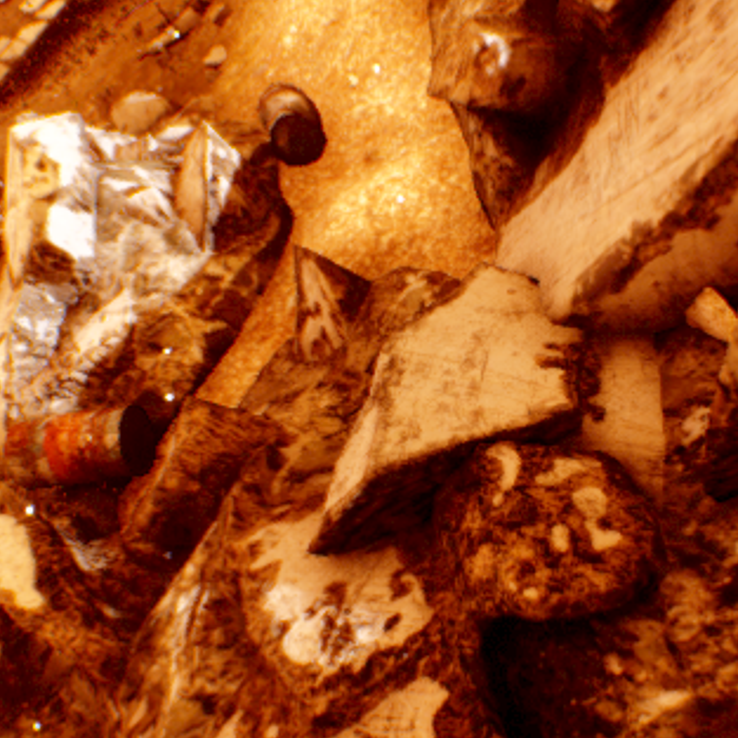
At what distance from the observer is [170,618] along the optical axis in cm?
452

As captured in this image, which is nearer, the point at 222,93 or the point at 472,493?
the point at 472,493

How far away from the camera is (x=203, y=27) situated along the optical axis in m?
11.3

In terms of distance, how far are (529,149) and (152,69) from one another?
8761 millimetres

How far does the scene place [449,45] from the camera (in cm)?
555

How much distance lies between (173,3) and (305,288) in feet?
30.4

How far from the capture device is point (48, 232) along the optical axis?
712 cm

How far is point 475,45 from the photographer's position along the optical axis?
15.7 ft

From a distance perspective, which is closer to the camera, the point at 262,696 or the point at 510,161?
the point at 262,696

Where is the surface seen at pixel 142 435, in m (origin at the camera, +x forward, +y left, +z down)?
(6.21, 1.68, 0.53)

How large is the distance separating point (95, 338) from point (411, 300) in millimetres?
2845

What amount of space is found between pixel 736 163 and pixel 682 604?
1901 mm

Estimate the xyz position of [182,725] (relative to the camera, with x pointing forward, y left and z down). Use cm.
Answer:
(386, 89, 177)

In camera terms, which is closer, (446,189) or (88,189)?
(446,189)

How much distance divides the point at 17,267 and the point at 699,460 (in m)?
6.32

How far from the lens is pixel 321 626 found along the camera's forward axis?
141 inches

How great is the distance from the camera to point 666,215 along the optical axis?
3.37 m

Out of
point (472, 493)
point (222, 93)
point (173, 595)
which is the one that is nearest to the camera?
point (472, 493)

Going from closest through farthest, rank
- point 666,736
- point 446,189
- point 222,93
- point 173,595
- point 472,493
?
point 666,736 < point 472,493 < point 173,595 < point 446,189 < point 222,93

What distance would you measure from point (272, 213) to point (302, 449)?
2.79m

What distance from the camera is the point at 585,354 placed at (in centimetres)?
399

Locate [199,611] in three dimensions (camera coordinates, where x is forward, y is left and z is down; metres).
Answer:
(4.35, 0.91, 1.36)

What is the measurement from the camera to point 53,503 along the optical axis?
6.30 meters
